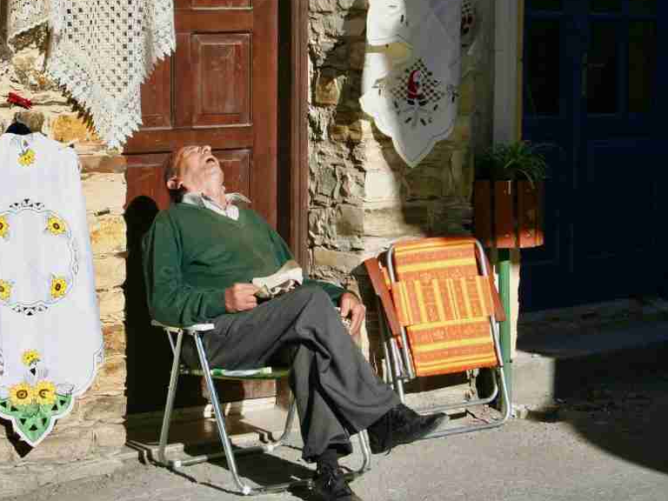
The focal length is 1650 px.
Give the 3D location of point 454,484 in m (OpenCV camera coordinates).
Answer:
(0.48, 0.94, 6.66)

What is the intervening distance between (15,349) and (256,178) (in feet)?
5.57

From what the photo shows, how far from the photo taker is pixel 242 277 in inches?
264

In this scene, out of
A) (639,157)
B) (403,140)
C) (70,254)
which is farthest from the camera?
(639,157)

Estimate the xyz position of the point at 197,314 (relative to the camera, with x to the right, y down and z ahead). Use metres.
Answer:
(-0.53, 0.25, 6.42)

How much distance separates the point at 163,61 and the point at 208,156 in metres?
0.59

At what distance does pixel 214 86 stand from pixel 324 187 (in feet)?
2.34

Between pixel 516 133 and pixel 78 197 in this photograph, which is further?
pixel 516 133

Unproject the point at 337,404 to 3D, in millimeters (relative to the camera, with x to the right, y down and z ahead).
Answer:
(11, 584, 6255)

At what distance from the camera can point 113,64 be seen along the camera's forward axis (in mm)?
6497

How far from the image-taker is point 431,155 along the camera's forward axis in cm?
768

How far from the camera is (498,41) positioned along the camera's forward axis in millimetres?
8102

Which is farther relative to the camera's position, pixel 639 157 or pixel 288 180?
pixel 639 157

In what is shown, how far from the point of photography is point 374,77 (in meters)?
7.33

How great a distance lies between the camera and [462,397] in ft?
26.1

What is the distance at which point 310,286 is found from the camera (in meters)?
6.51

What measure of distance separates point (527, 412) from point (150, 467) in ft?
6.83

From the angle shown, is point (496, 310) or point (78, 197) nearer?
point (78, 197)

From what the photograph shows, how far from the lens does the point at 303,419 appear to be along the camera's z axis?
20.6 ft

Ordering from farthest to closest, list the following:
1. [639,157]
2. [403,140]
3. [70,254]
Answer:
[639,157]
[403,140]
[70,254]

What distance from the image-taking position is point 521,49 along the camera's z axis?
8.23 meters

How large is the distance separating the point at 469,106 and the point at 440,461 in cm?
176

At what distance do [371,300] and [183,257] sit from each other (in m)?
1.20
